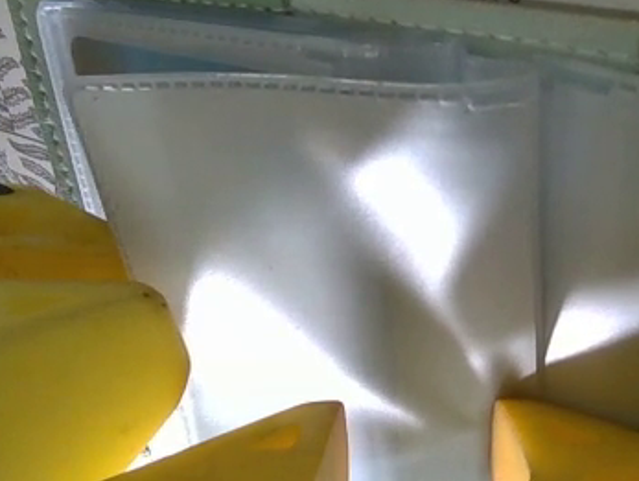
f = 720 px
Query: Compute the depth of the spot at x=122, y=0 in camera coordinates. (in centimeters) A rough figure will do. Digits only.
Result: 11
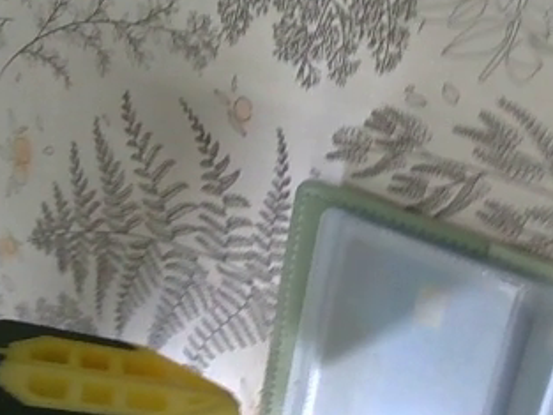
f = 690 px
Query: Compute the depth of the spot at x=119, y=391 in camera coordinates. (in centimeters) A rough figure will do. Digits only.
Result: 18
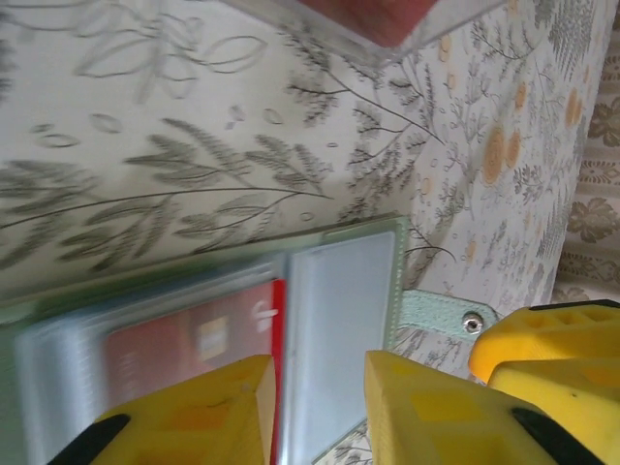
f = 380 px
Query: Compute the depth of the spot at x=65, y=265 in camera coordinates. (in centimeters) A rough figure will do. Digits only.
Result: 8
